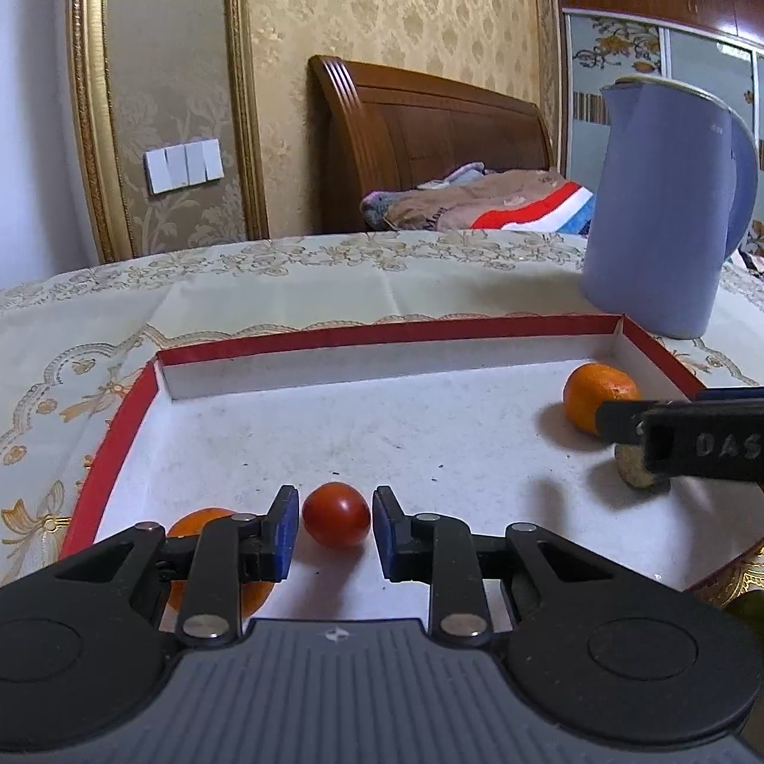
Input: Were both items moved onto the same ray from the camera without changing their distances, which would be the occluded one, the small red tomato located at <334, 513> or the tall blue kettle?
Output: the tall blue kettle
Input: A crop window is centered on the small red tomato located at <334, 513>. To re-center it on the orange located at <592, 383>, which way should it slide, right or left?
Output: right
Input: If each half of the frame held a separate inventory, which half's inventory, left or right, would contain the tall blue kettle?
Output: right
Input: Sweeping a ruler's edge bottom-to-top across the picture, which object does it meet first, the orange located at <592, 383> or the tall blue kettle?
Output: the orange
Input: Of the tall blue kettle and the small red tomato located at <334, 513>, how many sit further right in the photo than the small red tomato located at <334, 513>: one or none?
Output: one
